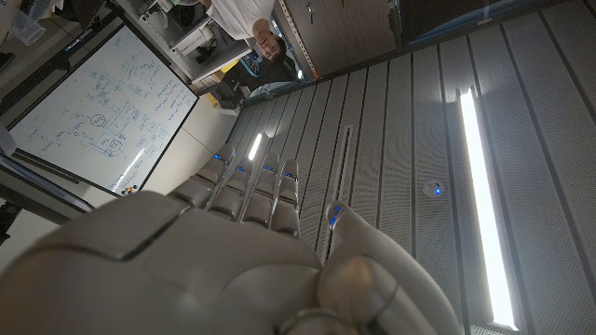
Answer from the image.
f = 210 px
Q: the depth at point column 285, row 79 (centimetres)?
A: Estimated at 221.2 centimetres.
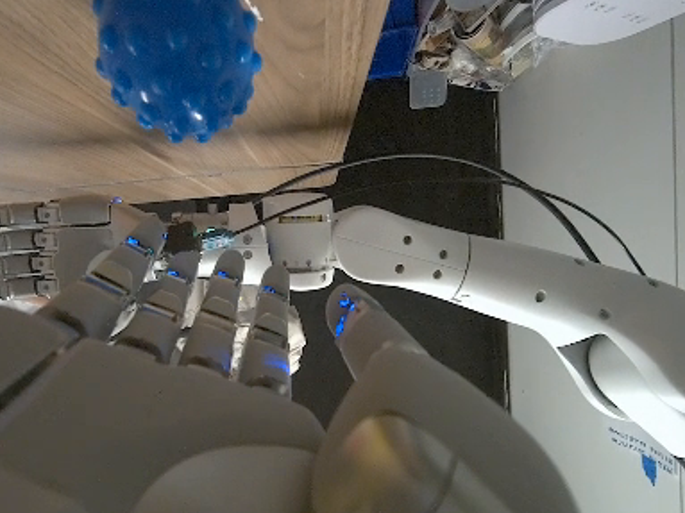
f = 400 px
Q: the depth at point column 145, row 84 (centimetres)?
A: Estimated at 12.9 centimetres.
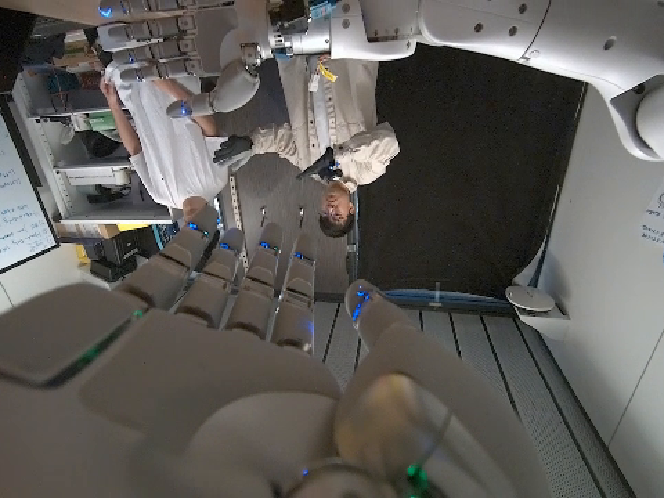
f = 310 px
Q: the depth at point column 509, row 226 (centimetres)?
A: Estimated at 186.2 centimetres.
